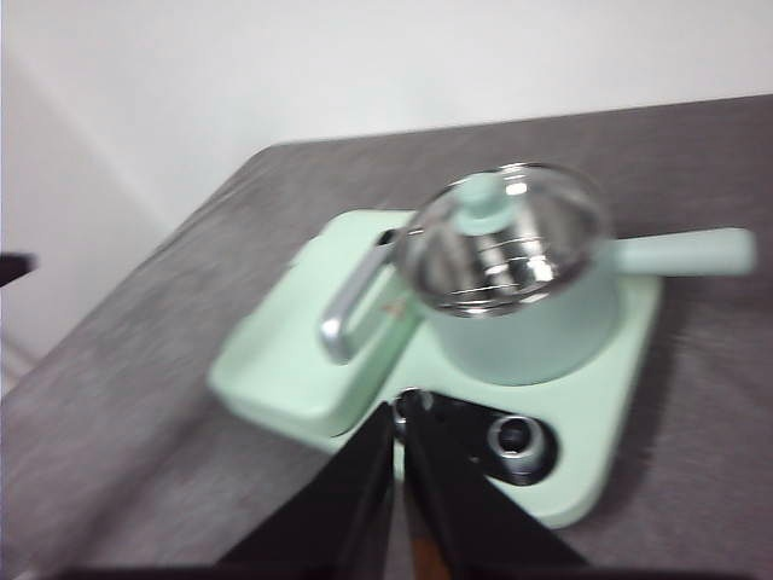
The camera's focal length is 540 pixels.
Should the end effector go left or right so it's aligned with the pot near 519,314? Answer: Right.
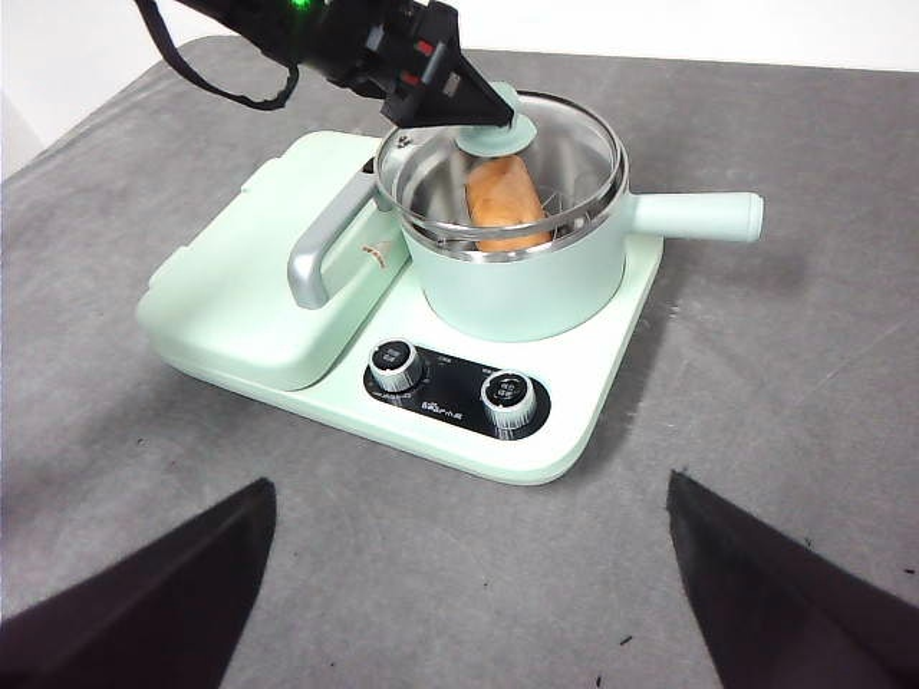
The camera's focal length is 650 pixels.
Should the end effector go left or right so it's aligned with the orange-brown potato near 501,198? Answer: Right.
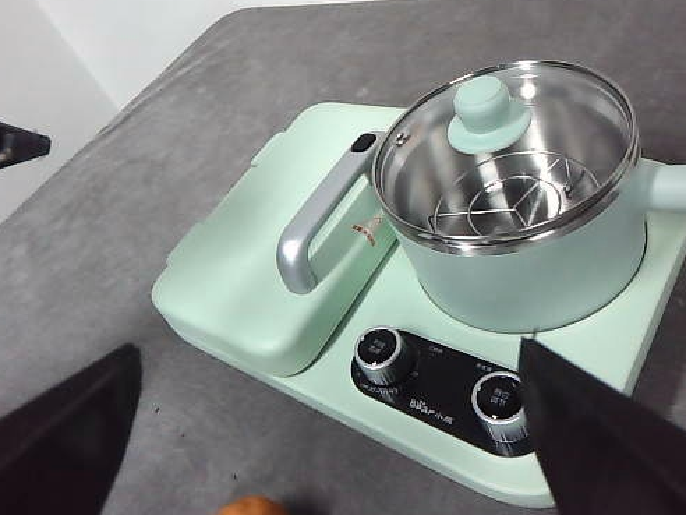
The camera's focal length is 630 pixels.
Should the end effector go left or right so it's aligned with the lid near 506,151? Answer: Right.
